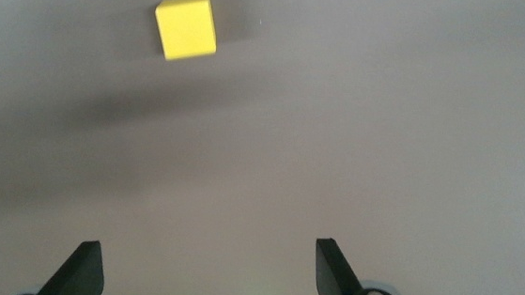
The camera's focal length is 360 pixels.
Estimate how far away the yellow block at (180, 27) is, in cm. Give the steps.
Real size ≈ 5.3 cm
Edge pixels: (160, 31), (214, 22)
Size in pixels = √((214 - 160)² + (31 - 22)²) = 55 px
Depth = focal length × real size / size in pixels = 360 × 5.3 / 55 = 34.7 cm
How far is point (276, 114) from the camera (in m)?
0.440
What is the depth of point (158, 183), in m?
0.479
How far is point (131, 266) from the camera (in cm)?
54.1
